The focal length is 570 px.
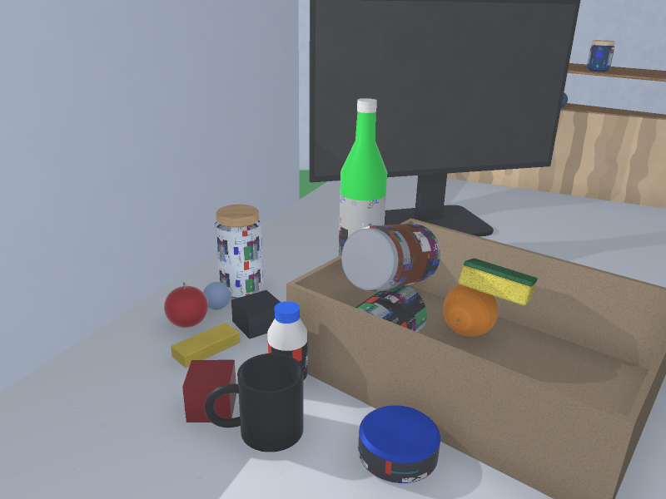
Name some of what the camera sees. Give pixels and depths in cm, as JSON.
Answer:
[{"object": "jar", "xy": [239, 249], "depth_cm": 87.4}, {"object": "cube", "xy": [206, 382], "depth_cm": 63.6}, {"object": "can", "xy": [399, 444], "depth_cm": 57.7}]

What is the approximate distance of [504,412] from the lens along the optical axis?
1.857ft

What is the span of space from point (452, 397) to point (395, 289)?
211 mm

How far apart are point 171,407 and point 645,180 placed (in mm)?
1203

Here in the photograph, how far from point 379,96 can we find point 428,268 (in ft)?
1.456

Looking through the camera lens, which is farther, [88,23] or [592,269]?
[88,23]

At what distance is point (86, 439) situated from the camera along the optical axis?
2.044ft

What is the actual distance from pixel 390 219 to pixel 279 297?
1.302 ft

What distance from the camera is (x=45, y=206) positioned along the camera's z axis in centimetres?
92.4

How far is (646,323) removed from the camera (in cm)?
74.1

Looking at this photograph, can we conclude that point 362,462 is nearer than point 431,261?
Yes

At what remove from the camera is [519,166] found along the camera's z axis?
1226 mm

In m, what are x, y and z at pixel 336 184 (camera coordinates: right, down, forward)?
(0.010, -0.169, 1.477)

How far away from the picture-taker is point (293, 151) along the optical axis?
5.545 ft

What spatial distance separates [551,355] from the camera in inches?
30.79

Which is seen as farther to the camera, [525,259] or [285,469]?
[525,259]

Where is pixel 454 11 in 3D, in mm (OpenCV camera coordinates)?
(223, -439, 1050)

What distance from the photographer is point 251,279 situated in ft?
2.963
